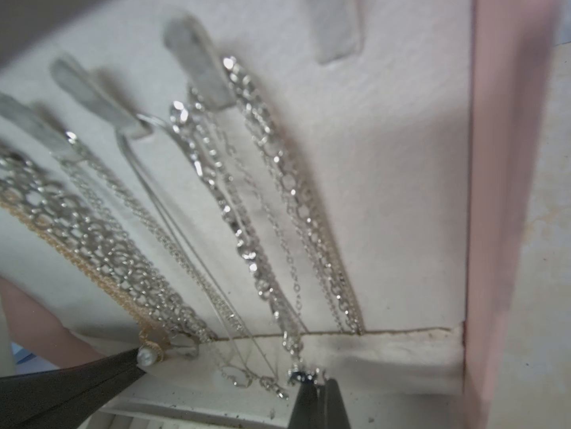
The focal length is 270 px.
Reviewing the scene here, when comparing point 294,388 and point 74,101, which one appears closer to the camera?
point 74,101

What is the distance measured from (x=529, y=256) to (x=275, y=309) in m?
0.219

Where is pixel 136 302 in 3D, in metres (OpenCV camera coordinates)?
(-0.066, 0.037, 0.126)

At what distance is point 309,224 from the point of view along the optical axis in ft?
0.236

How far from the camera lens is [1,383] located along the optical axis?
0.359ft

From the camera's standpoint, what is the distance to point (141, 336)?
142 mm

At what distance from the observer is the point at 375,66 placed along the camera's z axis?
49 millimetres

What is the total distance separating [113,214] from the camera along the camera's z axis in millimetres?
93

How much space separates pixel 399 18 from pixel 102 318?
0.173 metres

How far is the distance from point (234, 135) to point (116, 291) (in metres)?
0.099

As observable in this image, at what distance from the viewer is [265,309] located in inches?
3.90

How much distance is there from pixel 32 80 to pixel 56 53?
1.1 cm

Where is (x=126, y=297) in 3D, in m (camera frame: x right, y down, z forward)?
(-0.070, 0.035, 0.126)

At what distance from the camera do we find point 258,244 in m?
0.082

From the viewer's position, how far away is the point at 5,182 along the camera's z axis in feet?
0.294

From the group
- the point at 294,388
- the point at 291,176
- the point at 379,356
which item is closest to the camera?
the point at 291,176

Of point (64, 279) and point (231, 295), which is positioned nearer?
point (231, 295)
